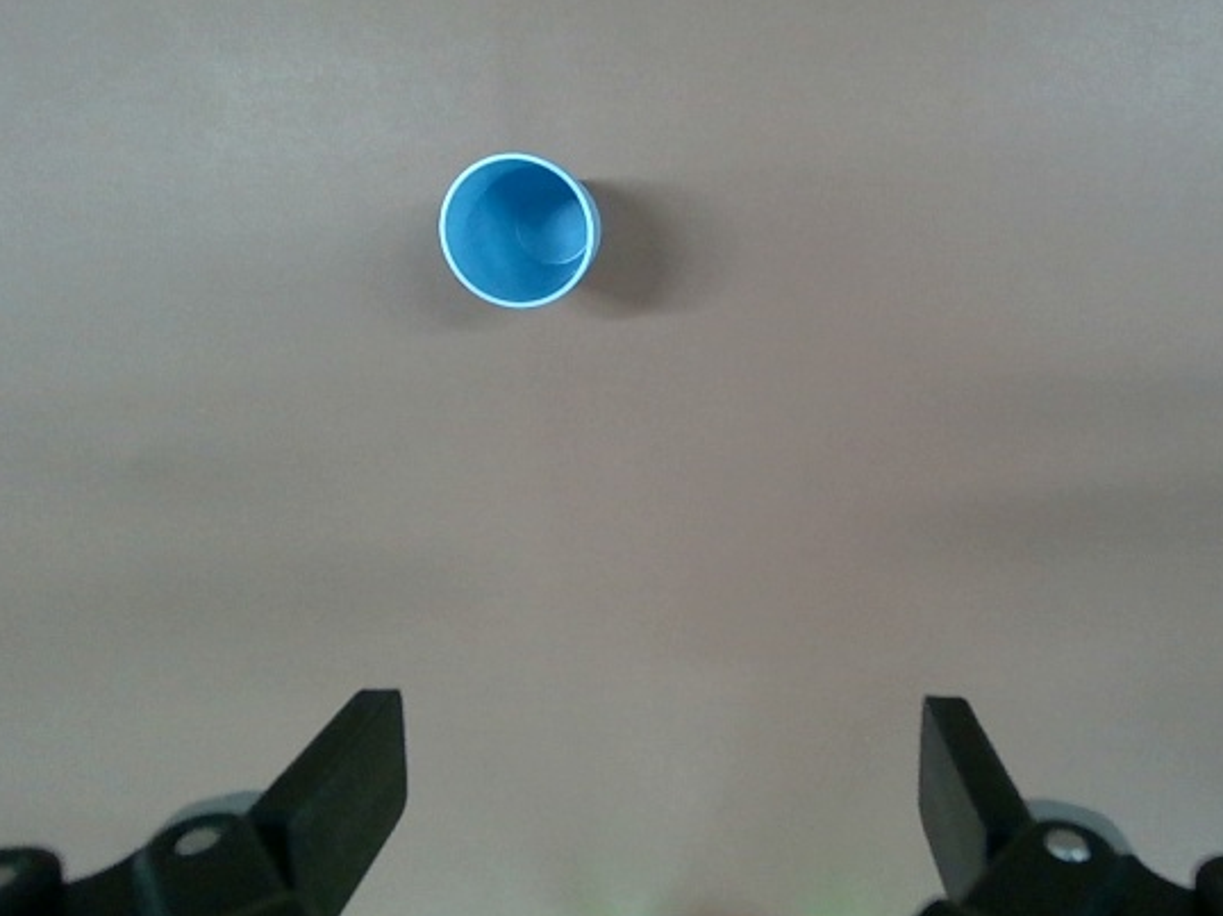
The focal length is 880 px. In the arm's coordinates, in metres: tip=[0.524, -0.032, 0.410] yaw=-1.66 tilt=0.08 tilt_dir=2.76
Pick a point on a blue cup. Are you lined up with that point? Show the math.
Blue cup: at (519, 221)
Spot straight below the gripper: (719, 366)
Gap right in the image ~ -0.125 m
Gap up in the image ~ 0.092 m
Image right, in the arm's axes = (cos(yaw), sin(yaw)) = (cos(-1.66), sin(-1.66)) = (-0.089, -0.996)
Image up, in the arm's axes = (-sin(yaw), cos(yaw)) = (0.996, -0.089)
Move = gap right * image right + gap up * image up = -0.125 * (-0.089, -0.996) + 0.092 * (0.996, -0.089) = (0.103, 0.116) m
Target = tip + move = (0.524, -0.032) + (0.103, 0.116) = (0.627, 0.084) m
Distance to move = sqrt(0.103**2 + 0.116**2) = 0.155 m
Lined up (within 0.02 m)? 0.155 >= 0.02, so no
